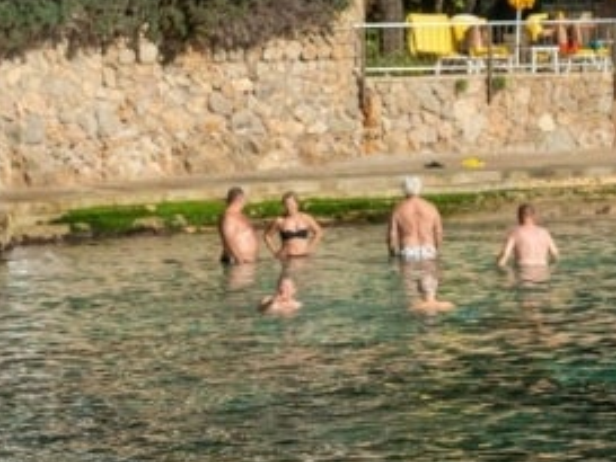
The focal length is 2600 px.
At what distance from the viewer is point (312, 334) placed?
76.1 feet

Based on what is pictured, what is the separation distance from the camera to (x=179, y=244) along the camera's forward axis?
3024cm

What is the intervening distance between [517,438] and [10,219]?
13251 mm

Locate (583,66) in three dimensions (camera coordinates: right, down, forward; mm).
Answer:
(3930, -2353, 37205)

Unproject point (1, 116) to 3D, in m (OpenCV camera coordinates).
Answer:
(-3.99, -1.50, 33.74)

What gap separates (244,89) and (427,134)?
2700 mm

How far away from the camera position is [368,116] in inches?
1440

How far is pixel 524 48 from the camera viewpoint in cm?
3784

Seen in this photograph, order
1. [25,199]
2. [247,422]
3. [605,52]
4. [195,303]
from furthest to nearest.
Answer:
[605,52]
[25,199]
[195,303]
[247,422]

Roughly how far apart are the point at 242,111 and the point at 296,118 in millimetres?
834

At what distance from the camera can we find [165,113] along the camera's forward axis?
3532 cm

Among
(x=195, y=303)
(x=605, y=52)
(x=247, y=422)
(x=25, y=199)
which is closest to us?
(x=247, y=422)

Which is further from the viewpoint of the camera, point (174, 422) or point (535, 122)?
point (535, 122)

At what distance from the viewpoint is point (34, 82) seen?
3412cm

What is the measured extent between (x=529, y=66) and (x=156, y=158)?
574 cm

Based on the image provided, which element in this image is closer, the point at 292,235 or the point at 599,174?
the point at 292,235

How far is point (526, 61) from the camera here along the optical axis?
37.8 metres

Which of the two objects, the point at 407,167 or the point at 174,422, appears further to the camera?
the point at 407,167

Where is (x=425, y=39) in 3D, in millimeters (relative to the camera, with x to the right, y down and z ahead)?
(1698, -2776, 37645)

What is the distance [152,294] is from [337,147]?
10.8 meters

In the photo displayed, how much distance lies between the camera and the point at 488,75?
36.3 metres

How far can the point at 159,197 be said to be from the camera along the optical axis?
1262 inches

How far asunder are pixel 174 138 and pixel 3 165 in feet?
9.14
